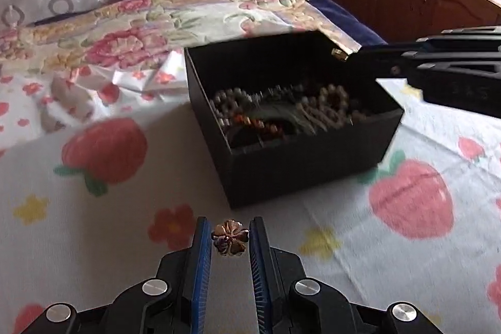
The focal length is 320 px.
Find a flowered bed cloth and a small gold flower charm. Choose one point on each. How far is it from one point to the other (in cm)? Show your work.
Flowered bed cloth: pixel (77, 210), depth ≈ 20.6 cm
Small gold flower charm: pixel (229, 243), depth ≈ 12.7 cm
Difference in the image plane ≈ 11.1 cm
Depth difference = 20.6 - 12.7 = 7.9 cm
Total distance = √(difference in the image plane² + depth difference²) = √(11.1² + 7.9²) = 13.6 cm
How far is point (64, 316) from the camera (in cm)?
6.3
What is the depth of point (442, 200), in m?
0.20
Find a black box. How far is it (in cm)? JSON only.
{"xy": [313, 158], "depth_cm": 19.0}
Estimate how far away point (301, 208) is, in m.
0.21
